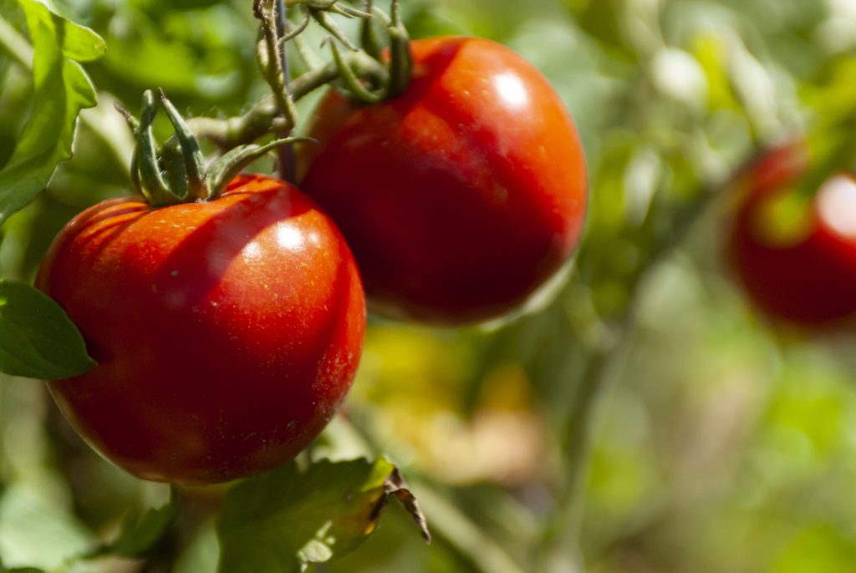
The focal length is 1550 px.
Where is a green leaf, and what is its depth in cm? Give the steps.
Pixel: (143, 529)
Endpoints: (96, 556), (177, 503)
Size in pixels = sqrt((177 - 96)**2 + (556 - 503)**2) = 97 px
Physical size ~ 2.4 cm
Depth = focal length * physical size / size in pixels = 1550 * 2.4 / 97 = 38.4 cm
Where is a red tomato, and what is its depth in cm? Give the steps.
Pixel: (206, 330)
Endpoints: (49, 387), (358, 276)
Size in pixels = sqrt((358 - 49)**2 + (387 - 276)**2) = 328 px
Physical size ~ 6.8 cm
Depth = focal length * physical size / size in pixels = 1550 * 6.8 / 328 = 32.1 cm
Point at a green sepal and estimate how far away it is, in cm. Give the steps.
Pixel: (150, 158)
Endpoints: (143, 93), (158, 206)
Size in pixels = sqrt((158 - 143)**2 + (206 - 93)**2) = 114 px
Physical size ~ 2.4 cm
Depth = focal length * physical size / size in pixels = 1550 * 2.4 / 114 = 32.6 cm
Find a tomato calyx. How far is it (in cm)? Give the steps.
Pixel: (182, 158)
Endpoints: (135, 151), (309, 139)
Size in pixels = sqrt((309 - 135)**2 + (151 - 139)**2) = 174 px
Physical size ~ 3.7 cm
Depth = focal length * physical size / size in pixels = 1550 * 3.7 / 174 = 33.0 cm
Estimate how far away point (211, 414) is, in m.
0.320
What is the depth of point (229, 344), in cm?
31.6
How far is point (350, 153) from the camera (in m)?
0.360
